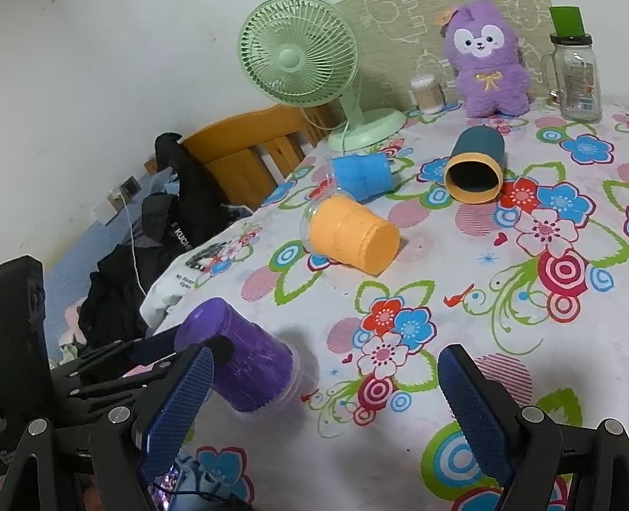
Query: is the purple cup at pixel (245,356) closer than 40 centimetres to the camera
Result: Yes
